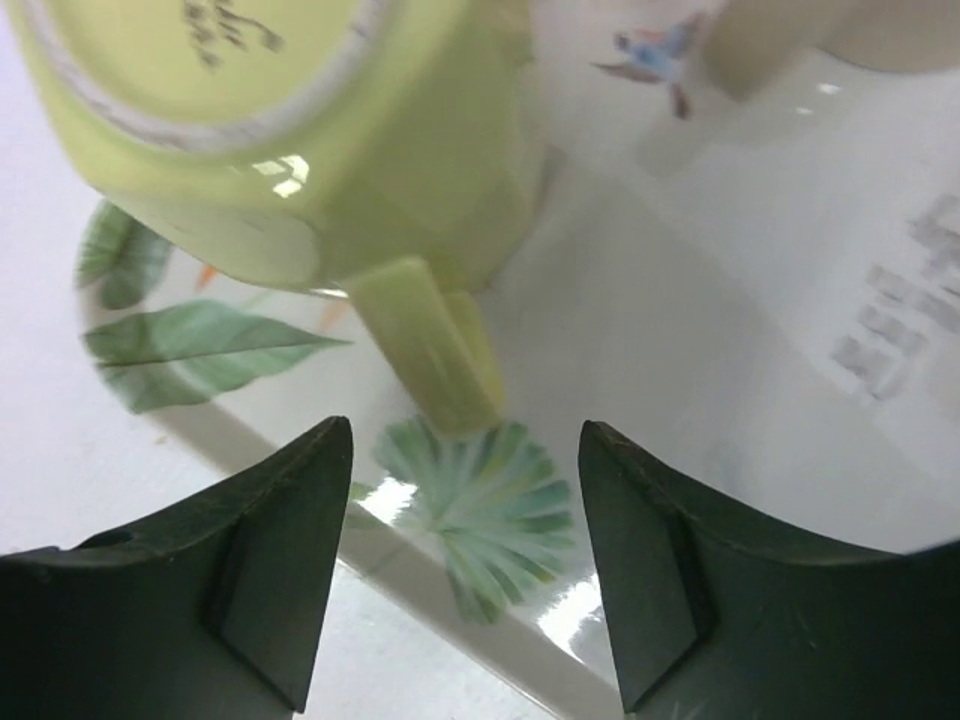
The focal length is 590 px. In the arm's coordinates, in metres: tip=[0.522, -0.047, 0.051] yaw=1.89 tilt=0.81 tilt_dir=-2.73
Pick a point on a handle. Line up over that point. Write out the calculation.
Handle: pixel (758, 36)
Going straight down, the gripper lands at: (476, 413)
Error right in the image ≈ 0.061 m
Error up in the image ≈ 0.085 m
Image right, in the arm's axes = (cos(yaw), sin(yaw)) = (cos(1.89), sin(1.89)) = (-0.314, 0.949)
Image up, in the arm's axes = (-sin(yaw), cos(yaw)) = (-0.949, -0.314)
Move = error right * image right + error up * image up = 0.061 * (-0.314, 0.949) + 0.085 * (-0.949, -0.314) = (-0.100, 0.031) m
Target = tip + move = (0.522, -0.047) + (-0.100, 0.031) = (0.422, -0.016) m
Length of the move = sqrt((-0.100)^2 + 0.031^2) = 0.105 m
Lined up before moving (within 0.02 m)? 0.105 >= 0.02, so no
